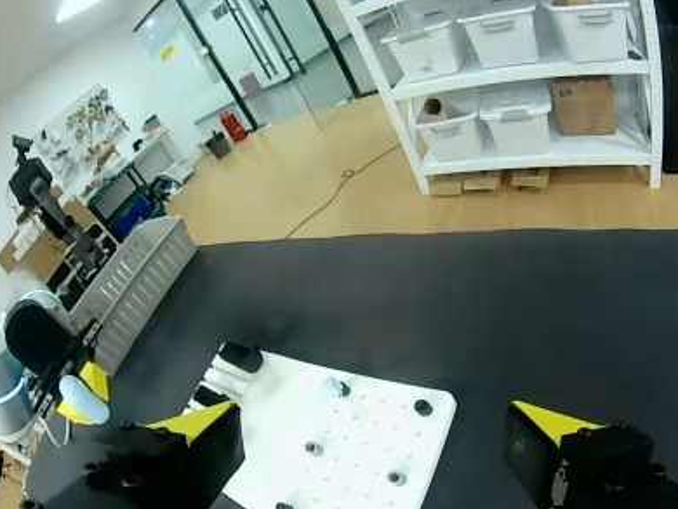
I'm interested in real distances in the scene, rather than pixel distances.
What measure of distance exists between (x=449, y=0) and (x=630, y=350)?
1.811 metres

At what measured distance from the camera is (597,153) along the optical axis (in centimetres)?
122.4

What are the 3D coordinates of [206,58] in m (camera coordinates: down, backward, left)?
(-2.404, -3.849, 1.690)

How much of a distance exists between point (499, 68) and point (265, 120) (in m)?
3.666

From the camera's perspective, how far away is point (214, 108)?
4.423 m

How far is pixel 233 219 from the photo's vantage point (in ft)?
8.971

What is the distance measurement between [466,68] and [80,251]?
8.210ft

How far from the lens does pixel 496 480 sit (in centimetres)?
20.2

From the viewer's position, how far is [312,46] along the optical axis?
130.47 inches

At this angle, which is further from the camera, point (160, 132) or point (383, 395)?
point (160, 132)

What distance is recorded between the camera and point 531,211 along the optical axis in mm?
1407

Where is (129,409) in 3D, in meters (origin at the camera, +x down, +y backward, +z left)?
(0.222, -0.456, 0.325)

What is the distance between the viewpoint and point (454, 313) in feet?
1.066

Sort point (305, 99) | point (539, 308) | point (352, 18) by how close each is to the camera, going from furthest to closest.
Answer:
1. point (305, 99)
2. point (352, 18)
3. point (539, 308)

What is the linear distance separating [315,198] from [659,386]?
2246 millimetres

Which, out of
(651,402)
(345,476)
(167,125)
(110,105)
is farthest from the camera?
(167,125)

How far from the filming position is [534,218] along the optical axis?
1.371 metres

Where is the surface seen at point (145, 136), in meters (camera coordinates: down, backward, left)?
(-1.544, -4.127, 2.539)

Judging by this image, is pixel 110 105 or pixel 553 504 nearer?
pixel 553 504

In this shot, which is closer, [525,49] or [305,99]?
[525,49]

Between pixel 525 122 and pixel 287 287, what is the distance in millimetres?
1291

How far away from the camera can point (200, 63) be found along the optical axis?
3.926 meters

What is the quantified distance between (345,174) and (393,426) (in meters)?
2.242
